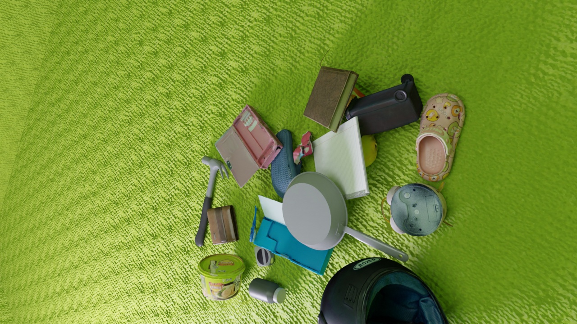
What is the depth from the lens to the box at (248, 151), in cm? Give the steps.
Opposite edges: (231, 125), (267, 168)
Actual size across the view ≈ 16.8 cm
Size in the image = √((267 − 231)² + (168 − 125)²) = 56 px
Focal length ≈ 410 px
Depth = focal length × actual size ÷ size in the image = 410 × 16.8 ÷ 56 = 123.0 cm
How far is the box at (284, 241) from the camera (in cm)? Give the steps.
Opposite edges: (250, 228), (331, 254)
Actual size across the view ≈ 23.6 cm
Size in the image = √((331 − 250)² + (254 − 228)²) = 85 px
Depth = focal length × actual size ÷ size in the image = 410 × 23.6 ÷ 85 = 113.8 cm
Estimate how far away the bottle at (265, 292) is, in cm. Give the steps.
Opposite edges: (249, 286), (285, 297)
Actual size across the view ≈ 11.1 cm
Size in the image = √((285 − 249)² + (297 − 286)²) = 38 px
Depth = focal length × actual size ÷ size in the image = 410 × 11.1 ÷ 38 = 119.8 cm
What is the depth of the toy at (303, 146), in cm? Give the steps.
Opposite edges: (311, 132), (294, 163)
Actual size across the view ≈ 9.5 cm
Size in the image = √((311 − 294)² + (163 − 132)²) = 35 px
Depth = focal length × actual size ÷ size in the image = 410 × 9.5 ÷ 35 = 111.3 cm
